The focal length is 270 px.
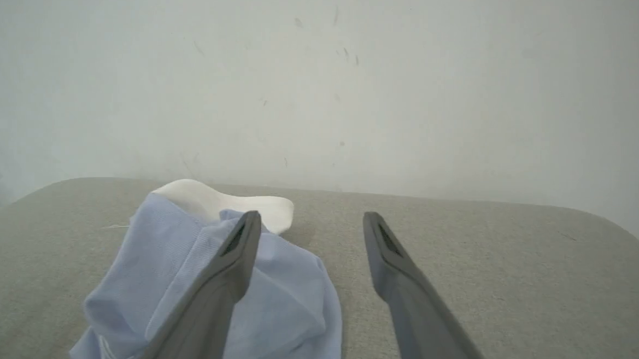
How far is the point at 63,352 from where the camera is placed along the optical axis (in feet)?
0.714

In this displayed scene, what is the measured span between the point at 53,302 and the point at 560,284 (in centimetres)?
53.5

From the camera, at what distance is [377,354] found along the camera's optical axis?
0.218 m

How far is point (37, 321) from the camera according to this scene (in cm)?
24.1

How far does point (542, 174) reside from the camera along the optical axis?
1.664 feet

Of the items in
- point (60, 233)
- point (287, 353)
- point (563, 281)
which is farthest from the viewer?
point (60, 233)

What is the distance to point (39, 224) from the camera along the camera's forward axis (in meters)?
0.392

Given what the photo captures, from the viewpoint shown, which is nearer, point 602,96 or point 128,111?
point 602,96

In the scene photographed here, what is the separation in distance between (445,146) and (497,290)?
1.005ft

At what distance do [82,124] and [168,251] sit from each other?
73.1 cm

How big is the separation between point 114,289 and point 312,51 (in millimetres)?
445

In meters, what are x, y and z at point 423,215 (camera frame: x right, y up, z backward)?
(0.153, -0.053, -0.396)

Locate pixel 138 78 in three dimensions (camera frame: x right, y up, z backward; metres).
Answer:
(-0.390, 0.217, -0.564)

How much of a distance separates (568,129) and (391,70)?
0.322 m

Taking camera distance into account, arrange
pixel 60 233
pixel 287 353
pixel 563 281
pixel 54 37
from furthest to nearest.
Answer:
pixel 54 37
pixel 60 233
pixel 563 281
pixel 287 353

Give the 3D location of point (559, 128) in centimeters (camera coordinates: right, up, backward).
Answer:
(41.5, 8.9, -46.1)

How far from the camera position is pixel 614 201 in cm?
50.6

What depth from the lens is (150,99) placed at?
58.4 centimetres

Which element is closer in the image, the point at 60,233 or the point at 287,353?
the point at 287,353

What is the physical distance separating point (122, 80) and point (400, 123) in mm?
599

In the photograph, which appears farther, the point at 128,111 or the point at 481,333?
the point at 128,111

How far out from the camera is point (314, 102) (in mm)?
518

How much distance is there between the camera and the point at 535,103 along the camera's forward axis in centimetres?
44.8
